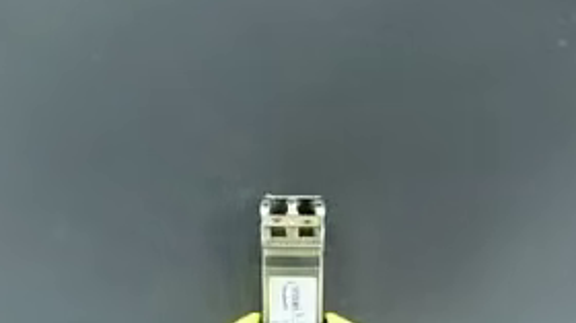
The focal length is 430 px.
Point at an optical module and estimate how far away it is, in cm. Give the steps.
Pixel: (291, 266)
Endpoints: (262, 301), (324, 301)
Apparent size = 324 - 262 = 62 px
Real size ≈ 1.5 cm
Distance from the camera = focal length × real size / apparent size = 430 × 1.5 / 62 = 10.4 cm
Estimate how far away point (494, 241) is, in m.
0.102
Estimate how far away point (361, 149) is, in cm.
10.5
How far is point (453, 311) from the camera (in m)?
0.103
